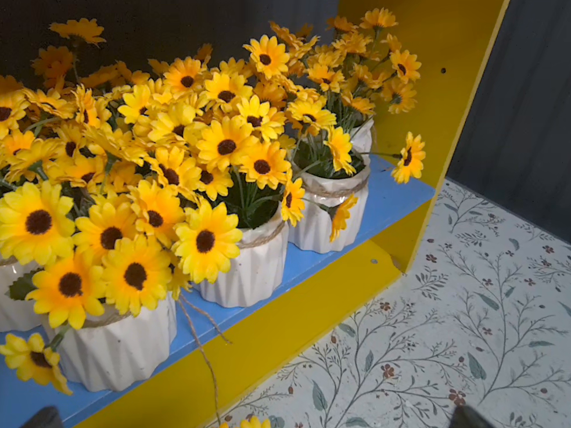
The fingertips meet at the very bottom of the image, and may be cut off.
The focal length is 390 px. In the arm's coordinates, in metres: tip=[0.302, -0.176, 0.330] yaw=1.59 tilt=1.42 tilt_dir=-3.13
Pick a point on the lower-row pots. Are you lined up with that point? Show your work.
Lower-row pots: at (119, 345)
Spot straight below the gripper: below the image
Error right in the image ≈ -0.083 m
Error up in the image ≈ 0.107 m
Image right, in the arm's axes = (cos(yaw), sin(yaw)) = (cos(1.59), sin(1.59)) = (-0.019, 1.000)
Image up, in the arm's axes = (-sin(yaw), cos(yaw)) = (-1.000, -0.019)
Move = error right · image right + error up · image up = -0.083 · (-0.019, 1.000) + 0.107 · (-1.000, -0.019) = (-0.105, -0.085) m
Target = tip + move = (0.302, -0.176) + (-0.105, -0.085) = (0.197, -0.261) m
Distance to move = √((-0.105)² + (-0.085)²) = 0.135 m
Lined up (within 0.02 m)? 0.135 ≥ 0.02, so no
